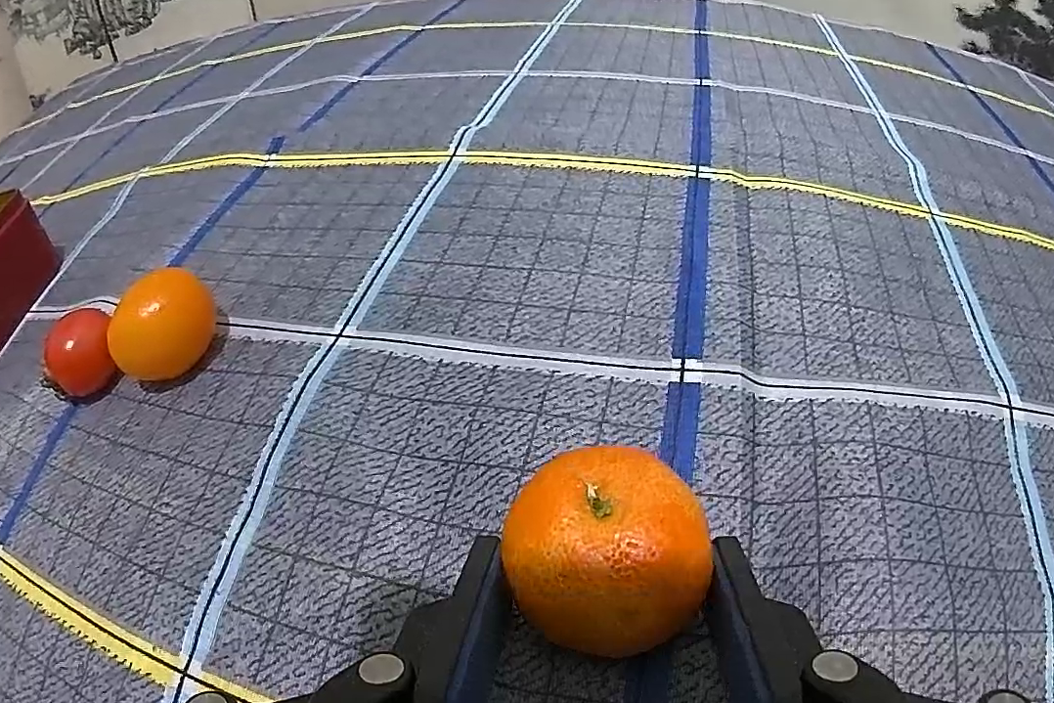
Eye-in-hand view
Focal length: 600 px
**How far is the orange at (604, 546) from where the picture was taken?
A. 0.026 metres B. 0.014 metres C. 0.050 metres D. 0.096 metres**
D

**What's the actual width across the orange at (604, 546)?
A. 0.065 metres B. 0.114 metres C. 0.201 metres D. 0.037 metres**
D

